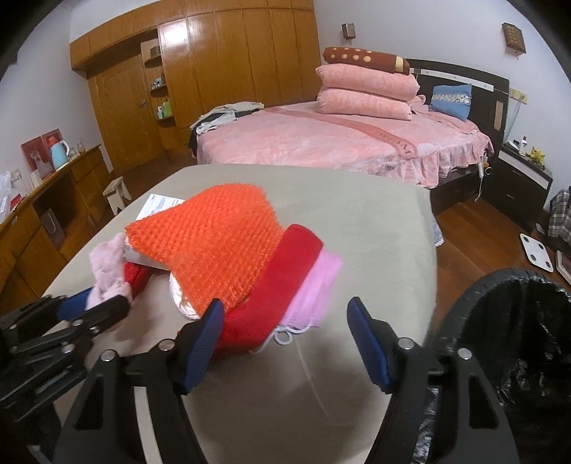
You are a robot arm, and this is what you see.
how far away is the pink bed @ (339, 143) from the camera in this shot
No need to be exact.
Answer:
approximately 70cm
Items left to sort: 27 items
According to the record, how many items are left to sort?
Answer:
There are 27 items left to sort.
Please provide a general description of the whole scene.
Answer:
Black robotic grippers extend over a pale table that holds a pile of orange, red and pinkish fabric items. A black open container stands to the right of the table. Behind it are a bed with pink bedding and wooden cabinets.
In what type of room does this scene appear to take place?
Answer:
A bedroom.
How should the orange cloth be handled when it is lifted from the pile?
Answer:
Grip a fold and lift gently.
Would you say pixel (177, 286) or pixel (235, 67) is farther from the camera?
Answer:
pixel (235, 67)
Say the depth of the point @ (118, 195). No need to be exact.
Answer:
approximately 152cm
